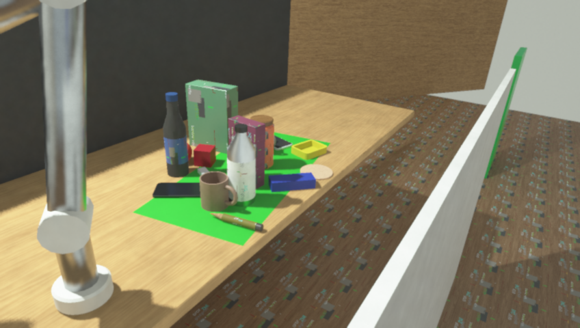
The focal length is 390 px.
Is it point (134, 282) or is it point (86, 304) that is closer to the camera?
point (86, 304)

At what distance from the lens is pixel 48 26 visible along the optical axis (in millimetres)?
479

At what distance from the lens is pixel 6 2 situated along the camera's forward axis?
1.518 feet

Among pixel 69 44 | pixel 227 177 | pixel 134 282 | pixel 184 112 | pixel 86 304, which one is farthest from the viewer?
pixel 184 112

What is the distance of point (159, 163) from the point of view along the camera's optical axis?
116.3 cm

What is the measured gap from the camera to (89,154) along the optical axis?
1201mm

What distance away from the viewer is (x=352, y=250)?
2.124m

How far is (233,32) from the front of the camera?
1626mm

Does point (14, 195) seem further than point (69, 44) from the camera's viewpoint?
Yes

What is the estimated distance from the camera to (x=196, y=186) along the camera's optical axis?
1.033 m

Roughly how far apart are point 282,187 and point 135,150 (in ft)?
1.711

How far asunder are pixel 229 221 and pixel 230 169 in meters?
0.126

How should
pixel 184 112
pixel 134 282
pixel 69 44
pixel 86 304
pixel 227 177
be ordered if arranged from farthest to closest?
1. pixel 184 112
2. pixel 227 177
3. pixel 134 282
4. pixel 86 304
5. pixel 69 44

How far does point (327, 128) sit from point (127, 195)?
0.786 metres

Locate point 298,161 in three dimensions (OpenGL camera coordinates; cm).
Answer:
(2.7, 0.7, -121.9)

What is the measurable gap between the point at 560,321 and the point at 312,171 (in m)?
1.448

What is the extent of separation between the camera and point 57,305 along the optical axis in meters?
0.639

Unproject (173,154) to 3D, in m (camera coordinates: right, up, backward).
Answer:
(-0.316, 0.027, -1.057)

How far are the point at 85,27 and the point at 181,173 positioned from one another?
0.617 m

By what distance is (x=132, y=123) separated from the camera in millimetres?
1319

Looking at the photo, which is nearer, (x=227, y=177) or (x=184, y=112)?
(x=227, y=177)

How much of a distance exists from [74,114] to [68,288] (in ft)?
0.989

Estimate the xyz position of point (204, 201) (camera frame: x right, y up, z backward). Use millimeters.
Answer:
(-206, -91, -937)
